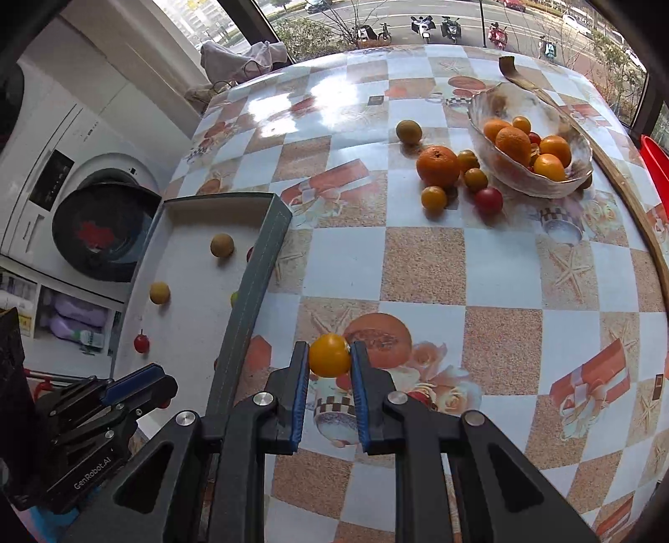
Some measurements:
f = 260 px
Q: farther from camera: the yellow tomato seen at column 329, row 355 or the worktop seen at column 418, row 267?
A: worktop
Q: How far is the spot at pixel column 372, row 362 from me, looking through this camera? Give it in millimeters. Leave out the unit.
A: 181
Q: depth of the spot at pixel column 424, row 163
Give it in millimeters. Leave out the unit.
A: 184
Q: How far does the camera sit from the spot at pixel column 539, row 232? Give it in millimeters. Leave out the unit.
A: 158
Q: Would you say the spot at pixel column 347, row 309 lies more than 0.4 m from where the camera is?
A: No
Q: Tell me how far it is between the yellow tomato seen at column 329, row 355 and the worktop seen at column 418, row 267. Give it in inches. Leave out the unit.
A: 4.6
